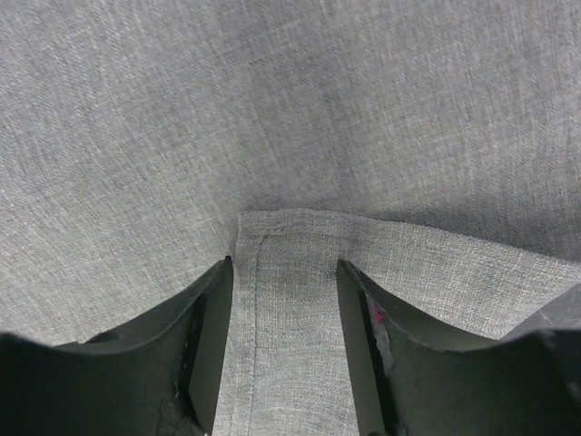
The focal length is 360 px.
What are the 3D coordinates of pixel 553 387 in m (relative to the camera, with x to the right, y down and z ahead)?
(0.025, 0.016, 0.033)

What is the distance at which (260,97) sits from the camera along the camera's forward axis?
0.439 ft

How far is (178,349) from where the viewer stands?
0.075 metres

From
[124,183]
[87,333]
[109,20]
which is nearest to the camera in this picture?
[109,20]

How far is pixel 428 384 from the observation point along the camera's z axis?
0.176 feet

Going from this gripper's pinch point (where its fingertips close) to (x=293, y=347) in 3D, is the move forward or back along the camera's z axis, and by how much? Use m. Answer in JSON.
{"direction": "forward", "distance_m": 0.025}

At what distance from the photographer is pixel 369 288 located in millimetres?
109

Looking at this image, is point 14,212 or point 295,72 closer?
point 295,72

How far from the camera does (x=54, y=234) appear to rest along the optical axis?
0.155 meters

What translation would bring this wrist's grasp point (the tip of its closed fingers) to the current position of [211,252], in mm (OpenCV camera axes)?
(-32, -6, 8)

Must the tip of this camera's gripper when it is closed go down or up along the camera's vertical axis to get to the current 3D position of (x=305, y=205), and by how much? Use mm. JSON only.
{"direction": "up", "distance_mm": 26}

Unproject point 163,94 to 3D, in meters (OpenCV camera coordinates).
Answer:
(-0.047, -0.047, 0.134)

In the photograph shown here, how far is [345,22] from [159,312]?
0.369 feet

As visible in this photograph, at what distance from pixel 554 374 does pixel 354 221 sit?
0.118m

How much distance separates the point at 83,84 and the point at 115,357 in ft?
0.399

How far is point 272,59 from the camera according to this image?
0.129 meters

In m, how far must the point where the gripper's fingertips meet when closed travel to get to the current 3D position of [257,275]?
0.017

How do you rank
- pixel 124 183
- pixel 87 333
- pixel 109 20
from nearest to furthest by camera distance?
1. pixel 109 20
2. pixel 124 183
3. pixel 87 333

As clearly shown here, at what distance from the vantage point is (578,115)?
134 millimetres

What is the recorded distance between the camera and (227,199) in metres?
0.148

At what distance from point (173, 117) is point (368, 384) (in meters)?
0.114

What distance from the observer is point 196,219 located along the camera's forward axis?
5.96 inches

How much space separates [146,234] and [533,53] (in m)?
0.167

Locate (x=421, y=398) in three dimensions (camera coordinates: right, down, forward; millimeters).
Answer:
(22, 30, 58)

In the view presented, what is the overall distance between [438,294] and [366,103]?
0.095 m

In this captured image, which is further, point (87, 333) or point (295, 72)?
point (87, 333)

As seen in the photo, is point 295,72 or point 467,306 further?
point 467,306
